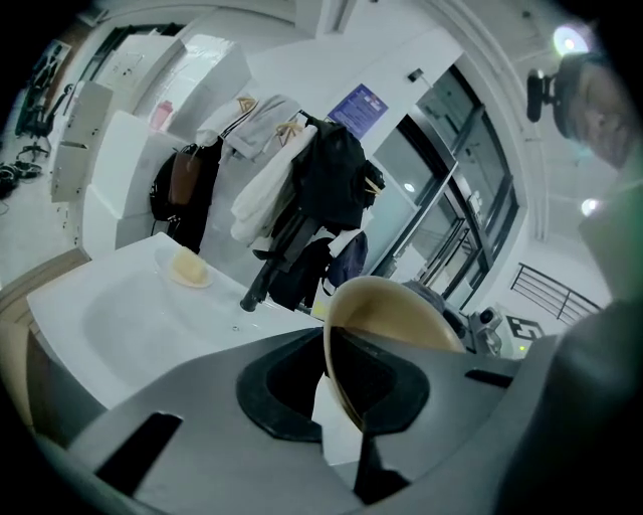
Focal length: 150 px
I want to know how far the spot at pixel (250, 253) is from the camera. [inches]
~42.7 inches

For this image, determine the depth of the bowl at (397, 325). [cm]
~13.1 centimetres

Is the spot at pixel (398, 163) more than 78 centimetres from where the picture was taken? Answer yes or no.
Yes

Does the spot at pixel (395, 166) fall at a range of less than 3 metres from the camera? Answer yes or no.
Yes

